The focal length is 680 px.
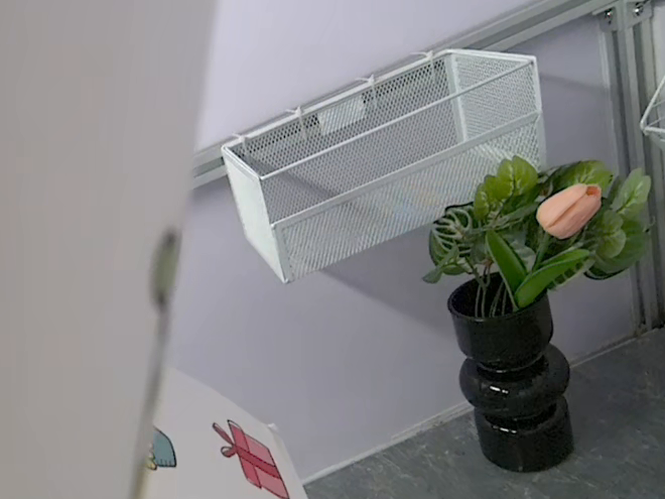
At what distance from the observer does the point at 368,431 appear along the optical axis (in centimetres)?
86.6

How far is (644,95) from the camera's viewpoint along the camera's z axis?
881mm

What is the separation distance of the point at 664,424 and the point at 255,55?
55.1cm

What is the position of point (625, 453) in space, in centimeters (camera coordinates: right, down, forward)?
(28.3, 19.8, 77.2)

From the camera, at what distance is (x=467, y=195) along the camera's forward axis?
68.4 cm

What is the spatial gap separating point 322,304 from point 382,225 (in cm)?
17.7

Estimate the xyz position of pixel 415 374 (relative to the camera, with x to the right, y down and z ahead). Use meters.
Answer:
(0.092, 0.144, 0.871)

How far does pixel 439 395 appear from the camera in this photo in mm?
888

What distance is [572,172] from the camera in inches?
26.87

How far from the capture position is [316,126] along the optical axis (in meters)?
0.756

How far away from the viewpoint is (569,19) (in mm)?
837

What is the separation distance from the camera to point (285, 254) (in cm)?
63.5

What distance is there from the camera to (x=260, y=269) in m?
0.779

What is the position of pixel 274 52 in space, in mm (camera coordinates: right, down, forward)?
(-68, -189, 748)

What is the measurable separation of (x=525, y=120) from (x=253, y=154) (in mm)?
252
